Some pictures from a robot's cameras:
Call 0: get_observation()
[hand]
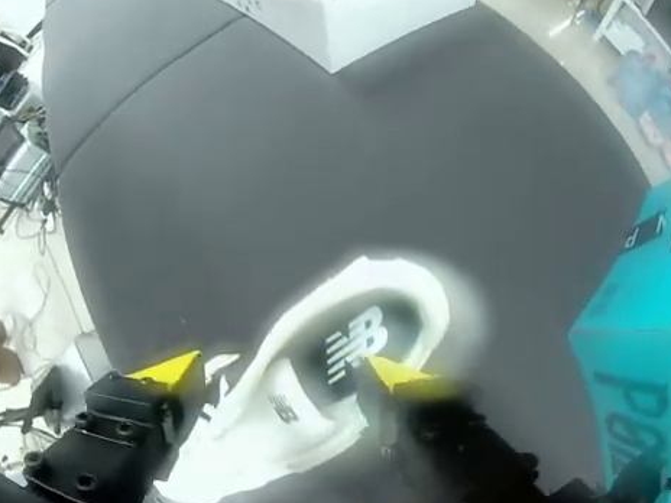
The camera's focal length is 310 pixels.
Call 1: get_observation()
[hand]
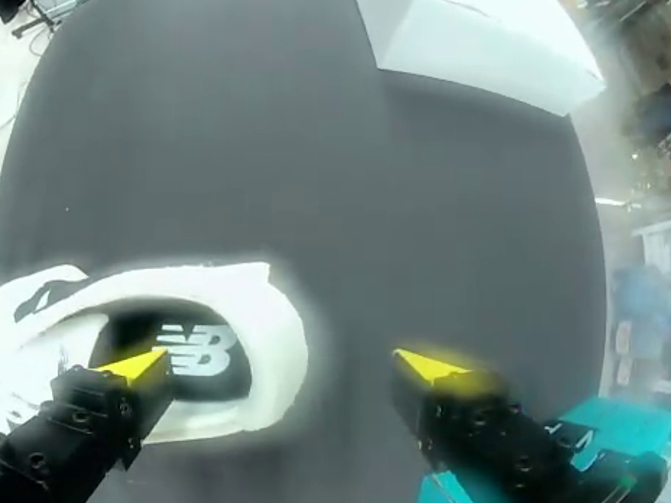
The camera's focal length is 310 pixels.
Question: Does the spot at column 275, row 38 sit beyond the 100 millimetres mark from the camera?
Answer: yep

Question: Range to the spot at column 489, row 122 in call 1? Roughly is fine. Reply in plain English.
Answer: In camera coordinates, the spot at column 489, row 122 in call 1 has a depth of 266 millimetres.

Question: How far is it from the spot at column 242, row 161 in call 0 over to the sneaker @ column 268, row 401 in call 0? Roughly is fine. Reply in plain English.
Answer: The distance from the spot at column 242, row 161 in call 0 to the sneaker @ column 268, row 401 in call 0 is 223 millimetres.

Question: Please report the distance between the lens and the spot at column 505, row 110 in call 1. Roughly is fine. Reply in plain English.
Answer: The spot at column 505, row 110 in call 1 appears at a camera distance of 275 millimetres.

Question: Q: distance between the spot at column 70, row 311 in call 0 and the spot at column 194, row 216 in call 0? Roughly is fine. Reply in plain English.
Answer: The vector from the spot at column 70, row 311 in call 0 to the spot at column 194, row 216 in call 0 has a length of 1405 millimetres.

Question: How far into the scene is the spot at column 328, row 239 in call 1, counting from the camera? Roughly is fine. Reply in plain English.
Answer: Along the camera's viewing axis, the spot at column 328, row 239 in call 1 is 215 millimetres out.

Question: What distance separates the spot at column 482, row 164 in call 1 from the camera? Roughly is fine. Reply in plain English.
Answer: The depth of the spot at column 482, row 164 in call 1 is 255 millimetres.

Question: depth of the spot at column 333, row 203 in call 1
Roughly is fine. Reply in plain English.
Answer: Measured from the camera, the spot at column 333, row 203 in call 1 is 219 millimetres away.

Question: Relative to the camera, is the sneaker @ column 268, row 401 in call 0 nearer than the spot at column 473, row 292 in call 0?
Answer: yep

